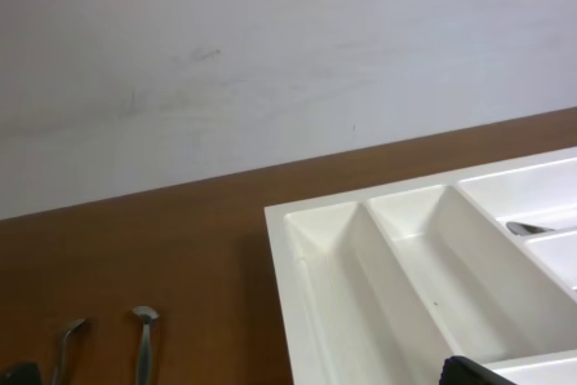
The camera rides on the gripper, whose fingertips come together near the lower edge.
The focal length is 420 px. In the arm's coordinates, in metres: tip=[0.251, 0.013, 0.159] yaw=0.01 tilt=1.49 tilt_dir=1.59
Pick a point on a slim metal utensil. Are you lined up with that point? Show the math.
Slim metal utensil: pixel (146, 314)
Spot straight below the gripper: below the picture
Error right in the picture ≈ -0.124 m
Error up in the picture ≈ 0.231 m
Picture right, in the arm's axes = (cos(yaw), sin(yaw)) = (cos(0.01), sin(0.01)) = (1.000, 0.010)
Picture up, in the arm's axes = (-sin(yaw), cos(yaw)) = (-0.010, 1.000)
Move = error right · picture right + error up · picture up = -0.124 · (1.000, 0.010) + 0.231 · (-0.010, 1.000) = (-0.126, 0.230) m
New position = tip + move = (0.251, 0.013) + (-0.126, 0.230) = (0.125, 0.243) m
Distance to move = √((-0.126)² + 0.230²) = 0.262 m
Lined up (within 0.02 m)? 0.262 ≥ 0.02, so no
